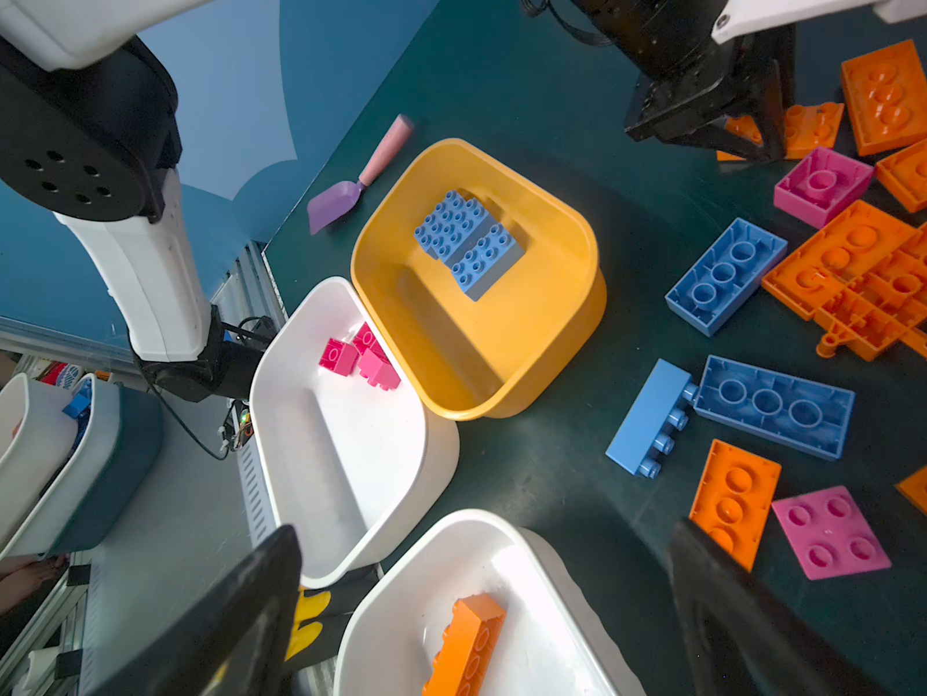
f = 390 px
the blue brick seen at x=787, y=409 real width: 3.4 cm.
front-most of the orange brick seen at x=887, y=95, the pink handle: The orange brick.
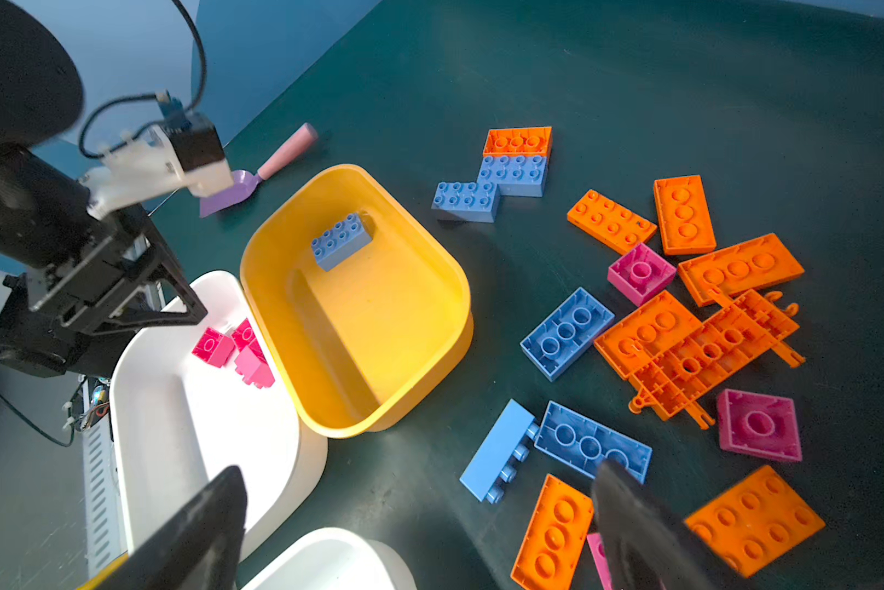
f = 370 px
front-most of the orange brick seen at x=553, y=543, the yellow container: The orange brick.
